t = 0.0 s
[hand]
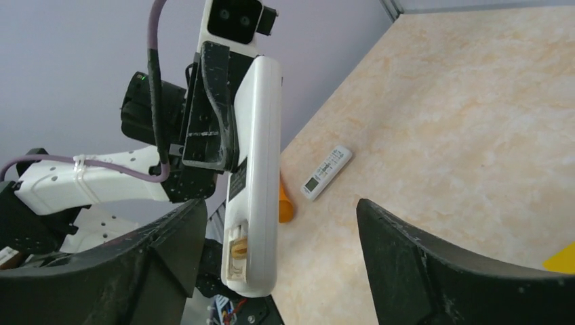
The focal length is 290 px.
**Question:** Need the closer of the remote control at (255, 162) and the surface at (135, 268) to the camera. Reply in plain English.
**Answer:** The nearer one is the surface at (135, 268).

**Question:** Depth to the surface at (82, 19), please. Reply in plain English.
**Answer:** Around 584 millimeters.

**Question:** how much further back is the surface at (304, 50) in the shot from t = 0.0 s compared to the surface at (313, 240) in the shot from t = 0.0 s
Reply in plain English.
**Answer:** Roughly 222 millimeters.

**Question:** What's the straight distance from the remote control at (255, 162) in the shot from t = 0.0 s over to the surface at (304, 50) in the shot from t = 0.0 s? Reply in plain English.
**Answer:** About 707 millimeters.

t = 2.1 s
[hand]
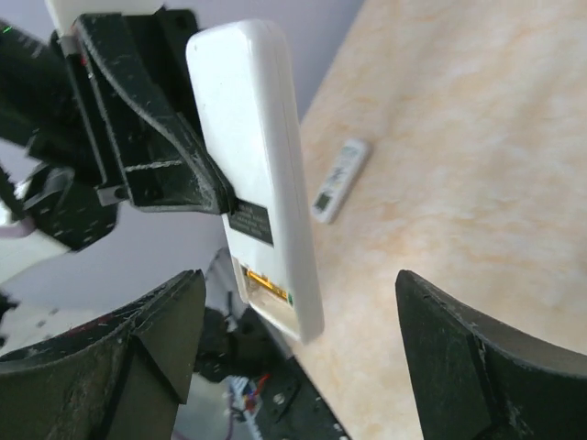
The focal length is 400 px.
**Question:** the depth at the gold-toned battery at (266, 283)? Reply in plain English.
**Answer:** It's about 178 millimeters away.

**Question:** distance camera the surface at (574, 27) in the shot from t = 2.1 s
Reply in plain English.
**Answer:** The surface at (574, 27) in the shot from t = 2.1 s sits about 386 millimeters away.

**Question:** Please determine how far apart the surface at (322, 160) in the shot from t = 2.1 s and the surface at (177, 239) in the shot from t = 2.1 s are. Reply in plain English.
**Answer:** My estimate is 351 millimeters.

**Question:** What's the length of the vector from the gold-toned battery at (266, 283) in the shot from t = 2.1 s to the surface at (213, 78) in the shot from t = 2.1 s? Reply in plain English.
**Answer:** ~88 millimeters

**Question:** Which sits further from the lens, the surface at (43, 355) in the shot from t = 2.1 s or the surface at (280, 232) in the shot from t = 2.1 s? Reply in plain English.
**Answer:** The surface at (280, 232) in the shot from t = 2.1 s, it's more distant.

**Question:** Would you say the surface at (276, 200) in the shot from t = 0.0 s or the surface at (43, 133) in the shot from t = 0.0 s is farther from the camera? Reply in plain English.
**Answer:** It would be the surface at (43, 133) in the shot from t = 0.0 s.

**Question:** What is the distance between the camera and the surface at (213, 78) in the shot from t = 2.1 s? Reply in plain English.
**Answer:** Roughly 154 millimeters.

